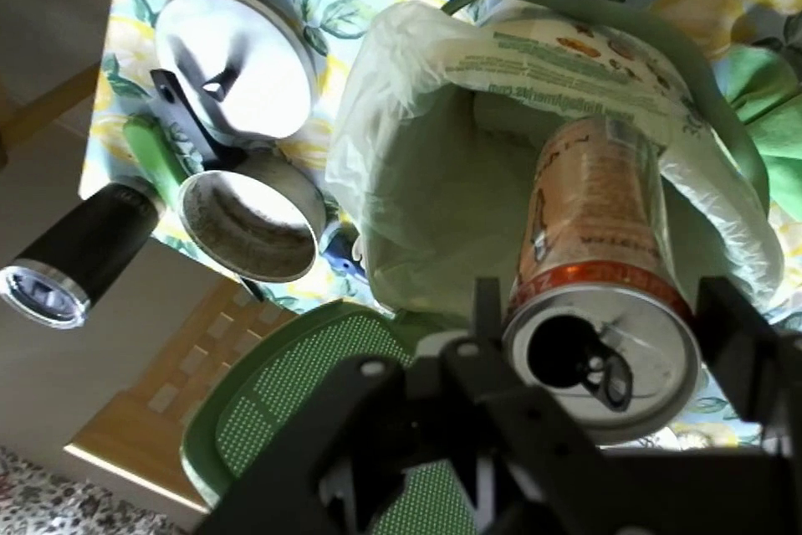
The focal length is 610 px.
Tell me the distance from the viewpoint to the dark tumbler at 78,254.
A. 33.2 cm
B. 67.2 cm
B. 67.2 cm
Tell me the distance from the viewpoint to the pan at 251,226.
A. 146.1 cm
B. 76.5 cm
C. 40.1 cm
B. 76.5 cm
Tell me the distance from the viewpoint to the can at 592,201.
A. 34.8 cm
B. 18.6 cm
B. 18.6 cm
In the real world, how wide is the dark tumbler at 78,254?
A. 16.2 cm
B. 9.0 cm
B. 9.0 cm
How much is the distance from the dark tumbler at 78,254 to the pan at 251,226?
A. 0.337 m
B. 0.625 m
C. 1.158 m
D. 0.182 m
D. 0.182 m
